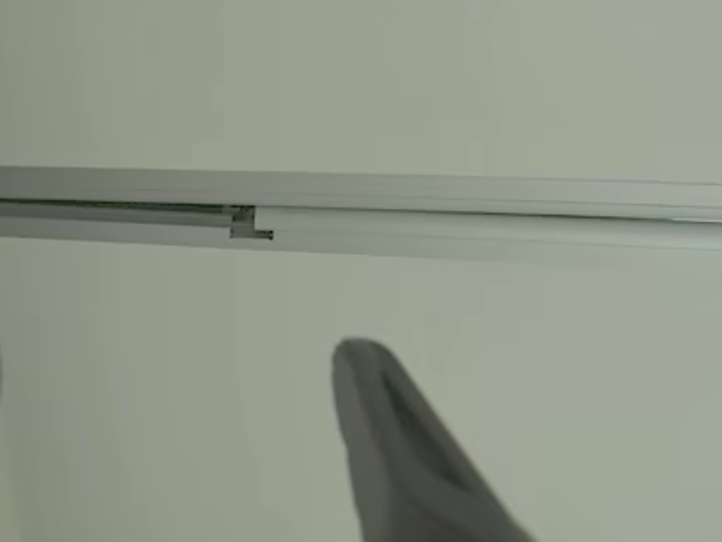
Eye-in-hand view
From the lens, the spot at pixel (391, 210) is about 73 cm away.
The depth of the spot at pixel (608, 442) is 82 cm.
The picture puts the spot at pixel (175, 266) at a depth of 74 cm.
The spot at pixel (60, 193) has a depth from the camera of 70 cm.
